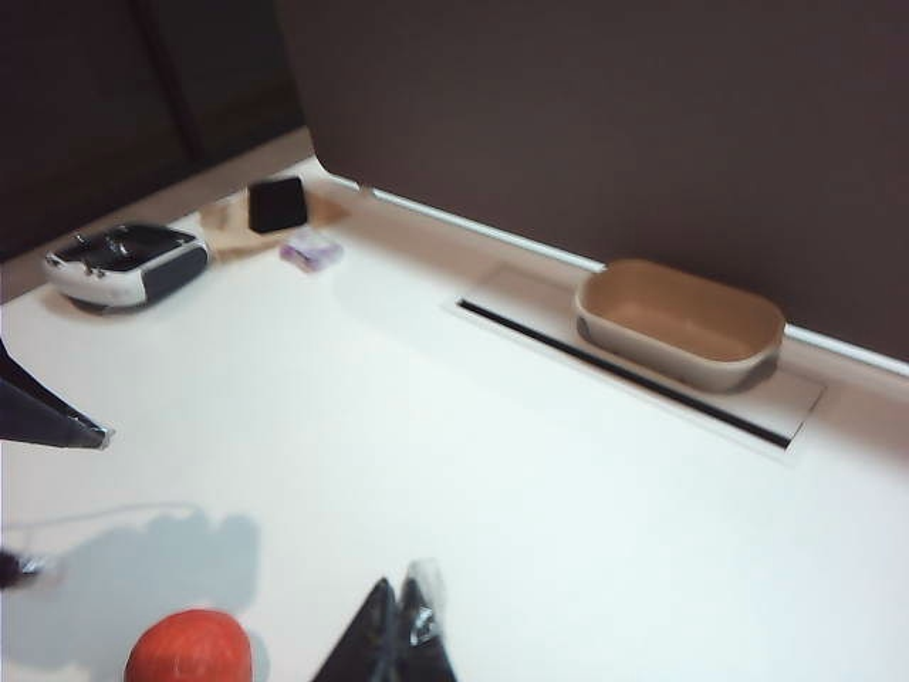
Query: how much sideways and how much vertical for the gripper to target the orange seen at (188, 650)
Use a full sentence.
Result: The gripper is lined up with the orange seen at (188, 650) once it moves 156 millimeters left and 275 millimeters down.
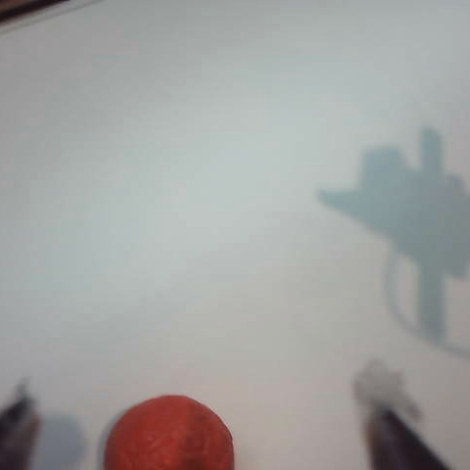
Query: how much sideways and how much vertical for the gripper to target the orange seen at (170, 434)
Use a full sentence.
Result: The gripper is lined up with the orange seen at (170, 434) once it moves 28 millimeters left and 124 millimeters down.
